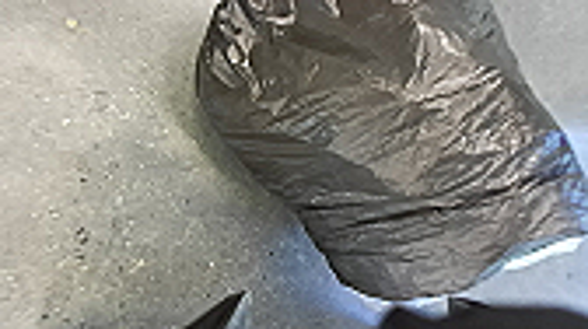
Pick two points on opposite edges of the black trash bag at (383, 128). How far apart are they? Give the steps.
Actual size ~ 20.9 cm
Endpoints: (274, 192), (510, 54)
Size in pixels = sqrt((510 - 274)**2 + (192 - 54)**2) = 273 px
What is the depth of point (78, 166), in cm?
32.4
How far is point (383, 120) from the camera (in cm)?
21.8
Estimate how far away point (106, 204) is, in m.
0.338
